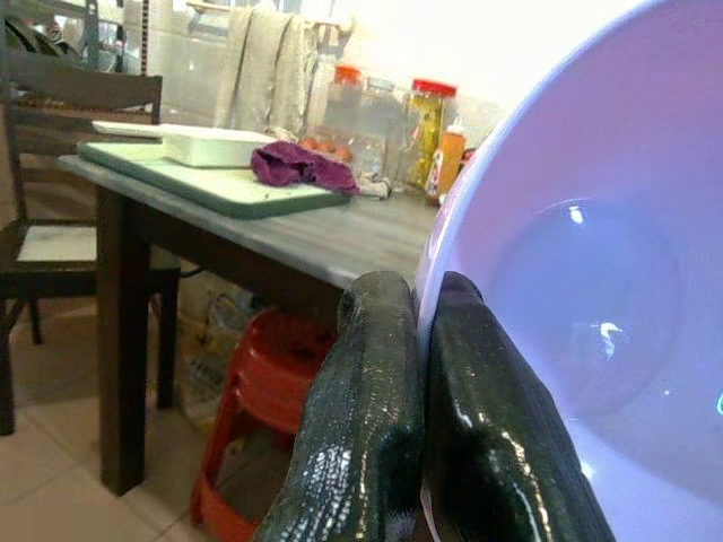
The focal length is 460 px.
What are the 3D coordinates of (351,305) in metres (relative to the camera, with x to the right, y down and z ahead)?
(-0.001, 0.007, 0.077)

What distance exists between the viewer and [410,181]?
1089mm

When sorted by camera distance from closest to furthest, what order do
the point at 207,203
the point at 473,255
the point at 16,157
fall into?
the point at 473,255 < the point at 207,203 < the point at 16,157

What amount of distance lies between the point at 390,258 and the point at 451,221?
501 millimetres

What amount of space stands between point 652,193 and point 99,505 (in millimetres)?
1176

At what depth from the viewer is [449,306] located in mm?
76

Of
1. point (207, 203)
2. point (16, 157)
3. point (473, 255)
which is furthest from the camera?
point (16, 157)

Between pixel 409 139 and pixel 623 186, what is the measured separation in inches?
38.41

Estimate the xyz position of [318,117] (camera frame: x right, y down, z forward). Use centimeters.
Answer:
(-11.7, -40.6, 125.7)

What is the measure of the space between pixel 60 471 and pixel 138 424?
0.850 feet

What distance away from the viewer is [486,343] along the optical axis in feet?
0.220

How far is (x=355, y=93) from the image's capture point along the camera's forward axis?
3.860 ft

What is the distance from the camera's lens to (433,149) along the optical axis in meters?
1.062

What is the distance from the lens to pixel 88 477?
3.353 feet

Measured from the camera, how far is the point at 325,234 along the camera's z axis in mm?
622

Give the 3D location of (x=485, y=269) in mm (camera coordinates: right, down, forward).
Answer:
(32, 1, 119)

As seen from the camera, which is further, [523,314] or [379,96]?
[379,96]

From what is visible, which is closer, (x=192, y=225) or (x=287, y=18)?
(x=192, y=225)

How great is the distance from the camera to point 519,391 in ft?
0.200

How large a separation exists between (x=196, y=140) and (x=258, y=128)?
0.623m

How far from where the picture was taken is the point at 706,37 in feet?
0.283

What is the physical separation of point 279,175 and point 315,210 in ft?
0.270

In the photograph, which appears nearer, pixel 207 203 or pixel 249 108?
pixel 207 203
